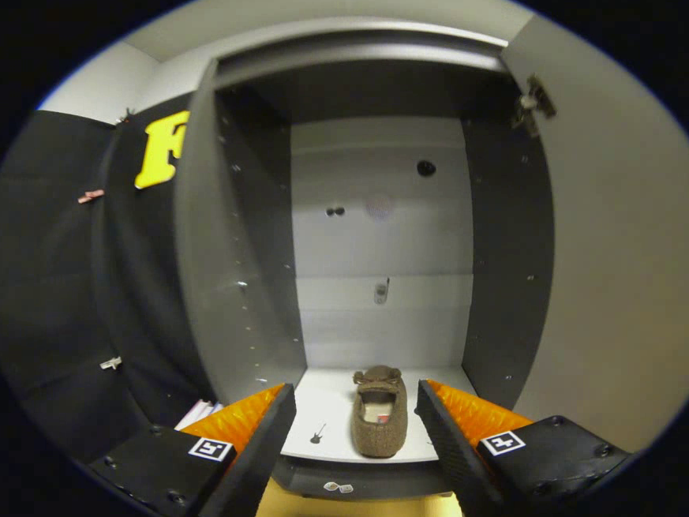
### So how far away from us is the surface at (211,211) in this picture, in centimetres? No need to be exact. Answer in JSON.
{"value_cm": 24}

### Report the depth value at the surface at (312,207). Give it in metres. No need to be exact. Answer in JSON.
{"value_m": 0.48}

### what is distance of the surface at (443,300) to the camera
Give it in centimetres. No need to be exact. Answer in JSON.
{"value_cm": 47}

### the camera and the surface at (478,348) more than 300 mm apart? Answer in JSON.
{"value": true}

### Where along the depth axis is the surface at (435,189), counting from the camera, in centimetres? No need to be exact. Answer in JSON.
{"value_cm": 45}

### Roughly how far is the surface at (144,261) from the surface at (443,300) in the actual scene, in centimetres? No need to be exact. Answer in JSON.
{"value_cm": 86}

